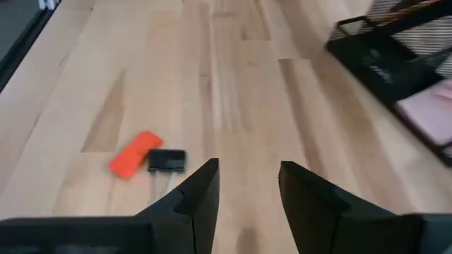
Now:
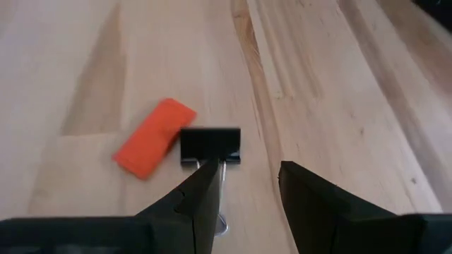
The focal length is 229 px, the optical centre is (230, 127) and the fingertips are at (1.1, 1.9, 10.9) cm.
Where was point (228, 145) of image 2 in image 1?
[177, 160]
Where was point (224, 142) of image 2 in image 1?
[175, 158]
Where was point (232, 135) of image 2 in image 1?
[179, 154]
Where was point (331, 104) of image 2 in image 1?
[257, 137]
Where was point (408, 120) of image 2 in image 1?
[311, 149]
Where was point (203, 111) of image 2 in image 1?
[168, 139]
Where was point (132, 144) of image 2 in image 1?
[121, 158]
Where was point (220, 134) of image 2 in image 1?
[172, 153]
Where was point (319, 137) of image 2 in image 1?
[243, 158]
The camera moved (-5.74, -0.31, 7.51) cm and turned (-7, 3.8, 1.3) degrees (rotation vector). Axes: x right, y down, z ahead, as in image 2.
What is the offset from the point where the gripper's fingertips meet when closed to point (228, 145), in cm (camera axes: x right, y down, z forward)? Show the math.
In image 1: (177, 160)
Lens distortion: small
Corrected for the turn = (177, 160) rotated by (7, -3.8, -1.3) degrees = (162, 133)
Shift in x = 162 - 228 = -66 px
Pixels from centre = 162 - 230 = -68 px
Depth = (focal length * move right - pixels from centre * move ahead) / shift = (229 * (-5.74) - (-68) * 7.51) / (-66) = (-1314.46 - (-510.68)) / (-66) = -803.78 / (-66) = 12.2 cm
Right of the camera = (x - centre x) * depth / focal length = (228 - 230) * 12.2 / 229 = -0.1 cm
Down from the camera = (y - centre y) * depth / focal length = (145 - 127) * 12.2 / 229 = 1.0 cm
From the fingertips = (right, down, depth) - fingertips = (-0.1, 1.0, 12.2) - (1.1, 1.9, 10.9) = (-1.2, -0.9, 1.3) cm
Would the fingertips close on that exact spot? maybe
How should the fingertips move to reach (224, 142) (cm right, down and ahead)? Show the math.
In image 1: (175, 158)
Lens distortion: small
Corrected for the turn = (175, 158) rotated by (7, -3.8, -1.3) degrees = (160, 132)
Shift in x = 160 - 224 = -64 px
Pixels from centre = 160 - 230 = -70 px
Depth = (focal length * move right - pixels from centre * move ahead) / shift = (229 * (-5.74) - (-70) * 7.51) / (-64) = (-1314.46 - (-525.7)) / (-64) = -788.76 / (-64) = 12.3 cm
Right of the camera = (x - centre x) * depth / focal length = (224 - 230) * 12.3 / 229 = -0.3 cm
Down from the camera = (y - centre y) * depth / focal length = (142 - 127) * 12.3 / 229 = 0.8 cm
From the fingertips = (right, down, depth) - fingertips = (-0.3, 0.8, 12.3) - (1.1, 1.9, 10.9) = (-1.4, -1.1, 1.4) cm
Would the fingertips close on that exact spot? no
